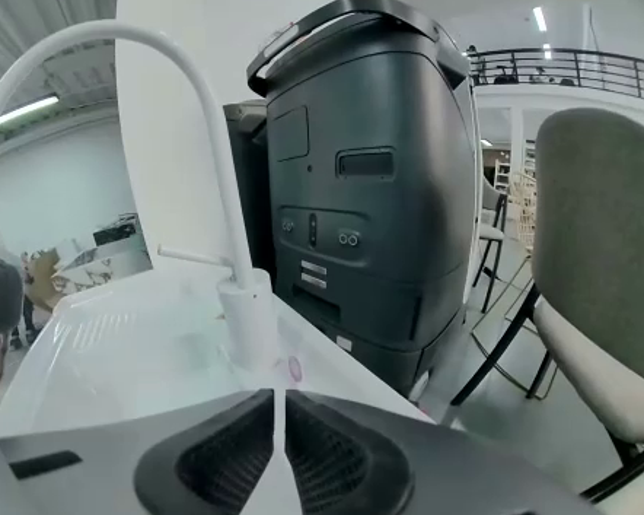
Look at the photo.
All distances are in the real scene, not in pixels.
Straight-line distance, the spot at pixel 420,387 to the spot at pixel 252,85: 1033 mm.
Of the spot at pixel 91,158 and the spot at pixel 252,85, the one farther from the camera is the spot at pixel 91,158.
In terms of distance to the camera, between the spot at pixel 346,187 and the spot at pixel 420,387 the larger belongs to the spot at pixel 420,387.
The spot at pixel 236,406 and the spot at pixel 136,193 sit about 589 mm from each other.
